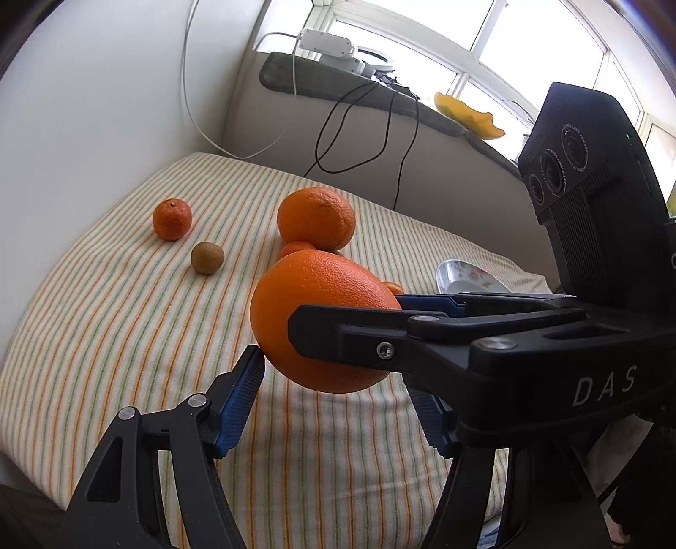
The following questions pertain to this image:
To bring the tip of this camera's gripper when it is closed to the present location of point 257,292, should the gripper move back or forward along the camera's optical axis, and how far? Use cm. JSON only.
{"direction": "back", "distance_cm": 2.3}

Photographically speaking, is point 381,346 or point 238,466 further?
point 238,466

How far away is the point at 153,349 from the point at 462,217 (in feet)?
2.084

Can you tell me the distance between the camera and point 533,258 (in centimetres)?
63.1

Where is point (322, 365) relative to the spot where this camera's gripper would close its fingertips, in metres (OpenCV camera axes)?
(-0.004, -0.002, -0.035)

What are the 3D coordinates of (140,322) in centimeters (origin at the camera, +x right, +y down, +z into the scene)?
(-12.9, 2.8, 13.8)

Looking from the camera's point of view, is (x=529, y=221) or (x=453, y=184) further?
(x=529, y=221)

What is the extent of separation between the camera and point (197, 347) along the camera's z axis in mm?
145

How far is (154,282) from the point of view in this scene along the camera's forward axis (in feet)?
0.533

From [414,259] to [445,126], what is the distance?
12.86 inches

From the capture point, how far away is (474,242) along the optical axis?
605mm

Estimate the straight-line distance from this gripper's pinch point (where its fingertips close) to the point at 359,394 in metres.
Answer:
0.053

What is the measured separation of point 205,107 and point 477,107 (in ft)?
4.219

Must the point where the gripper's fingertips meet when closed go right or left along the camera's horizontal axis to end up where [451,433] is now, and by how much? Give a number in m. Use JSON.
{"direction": "right", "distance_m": 0.036}

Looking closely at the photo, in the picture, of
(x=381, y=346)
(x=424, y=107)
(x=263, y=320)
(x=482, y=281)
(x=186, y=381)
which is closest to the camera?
(x=381, y=346)

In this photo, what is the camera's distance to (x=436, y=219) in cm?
56.8

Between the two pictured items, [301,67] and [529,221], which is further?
[529,221]

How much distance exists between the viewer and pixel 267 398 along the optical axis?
0.456ft

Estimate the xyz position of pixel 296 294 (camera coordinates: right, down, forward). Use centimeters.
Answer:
(-1.4, 0.5, 9.8)

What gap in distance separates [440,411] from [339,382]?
43mm

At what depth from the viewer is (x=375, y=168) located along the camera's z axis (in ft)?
1.602

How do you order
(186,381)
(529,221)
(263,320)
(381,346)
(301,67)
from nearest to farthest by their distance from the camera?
(381,346) → (263,320) → (186,381) → (301,67) → (529,221)

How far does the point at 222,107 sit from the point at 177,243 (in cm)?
35.1

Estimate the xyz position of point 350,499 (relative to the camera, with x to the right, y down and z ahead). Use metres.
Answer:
(0.010, 0.123, 0.107)

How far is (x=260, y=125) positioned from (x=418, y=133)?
0.312 metres

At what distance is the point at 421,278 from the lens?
293 millimetres

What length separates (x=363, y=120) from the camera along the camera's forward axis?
1.386 feet
